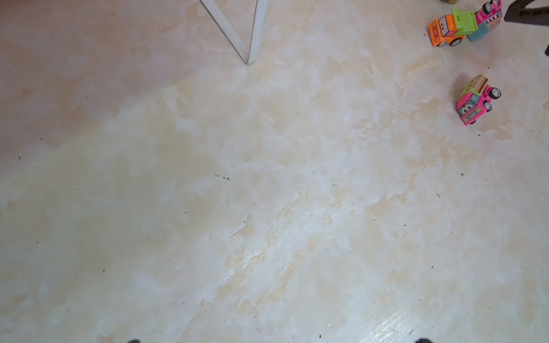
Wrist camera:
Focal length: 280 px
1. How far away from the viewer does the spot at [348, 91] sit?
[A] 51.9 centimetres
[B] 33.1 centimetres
[B] 33.1 centimetres
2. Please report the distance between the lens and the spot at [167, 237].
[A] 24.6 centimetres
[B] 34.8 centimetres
[A] 24.6 centimetres
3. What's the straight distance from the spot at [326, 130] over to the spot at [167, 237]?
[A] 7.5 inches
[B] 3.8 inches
[A] 7.5 inches
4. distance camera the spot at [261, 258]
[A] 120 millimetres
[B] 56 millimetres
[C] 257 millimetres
[C] 257 millimetres
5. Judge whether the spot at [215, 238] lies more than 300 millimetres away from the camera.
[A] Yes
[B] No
[B] No
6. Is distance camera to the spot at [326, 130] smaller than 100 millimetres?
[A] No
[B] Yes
[A] No
